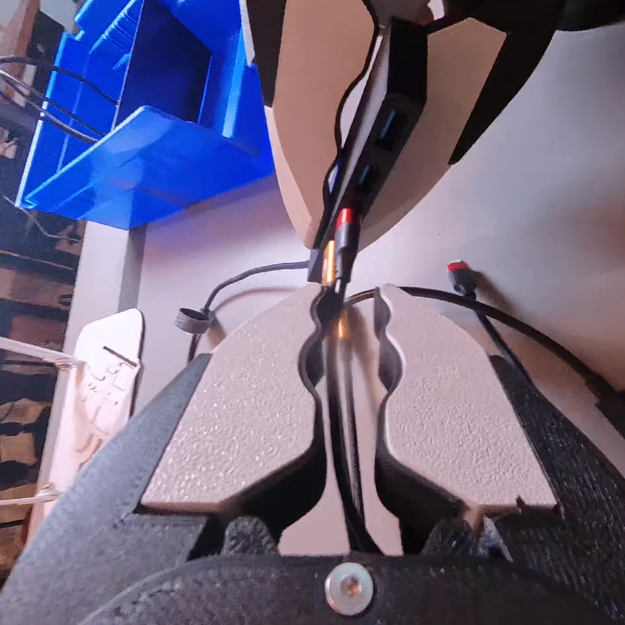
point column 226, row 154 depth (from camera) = 12 inches
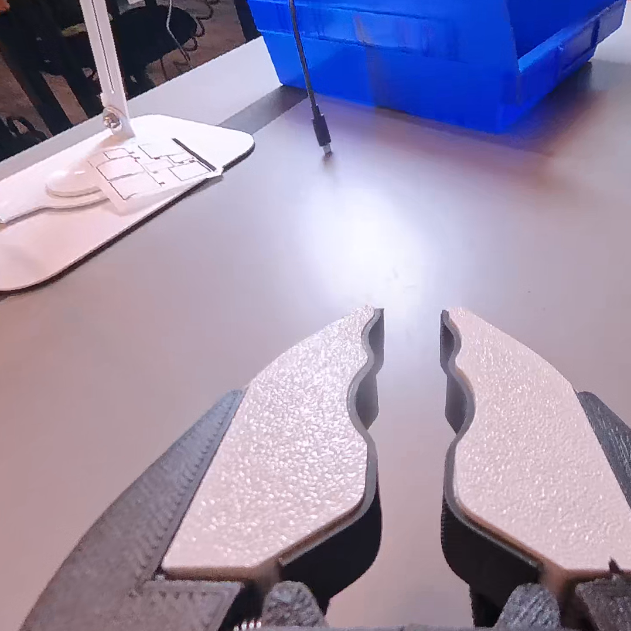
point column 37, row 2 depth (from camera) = 54 inches
